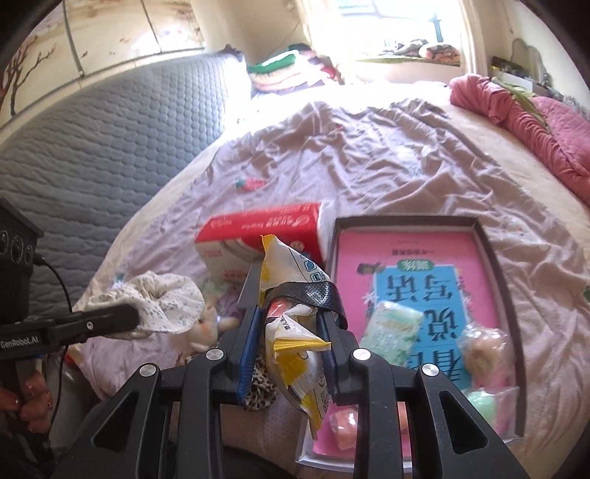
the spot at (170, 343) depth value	0.282 metres
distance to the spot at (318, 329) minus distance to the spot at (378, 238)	-0.198 metres
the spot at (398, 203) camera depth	0.329 metres
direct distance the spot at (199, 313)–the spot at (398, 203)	0.319 metres
